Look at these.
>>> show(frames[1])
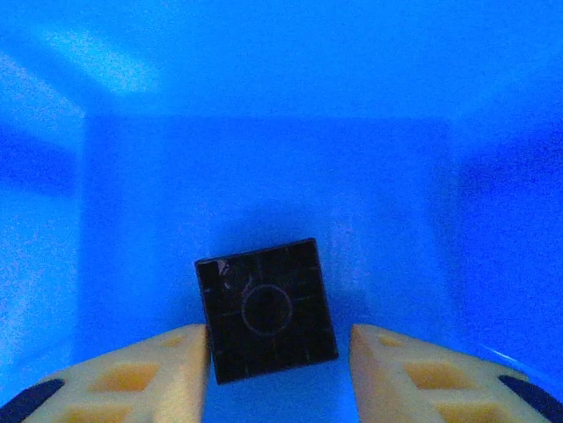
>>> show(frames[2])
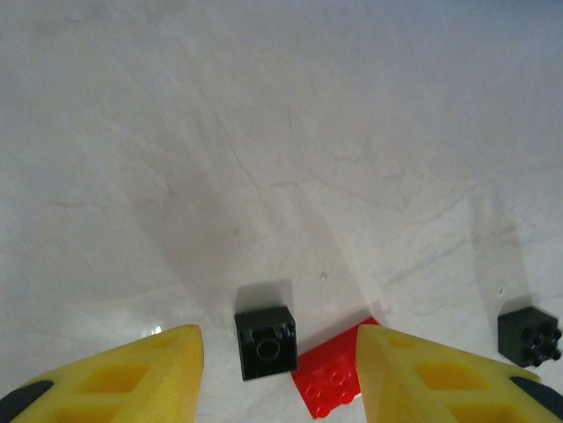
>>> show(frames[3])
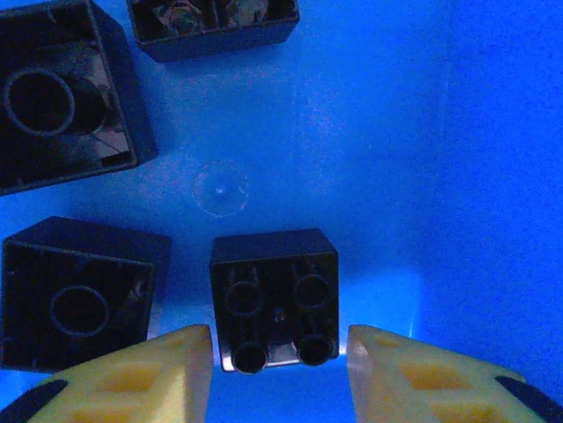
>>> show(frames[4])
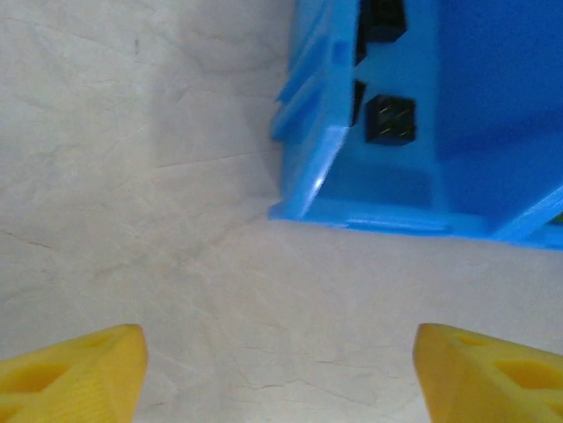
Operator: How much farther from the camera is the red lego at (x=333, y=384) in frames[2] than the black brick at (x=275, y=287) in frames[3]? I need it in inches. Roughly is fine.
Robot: 5 in
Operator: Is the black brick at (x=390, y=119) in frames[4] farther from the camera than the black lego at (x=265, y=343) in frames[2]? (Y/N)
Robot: Y
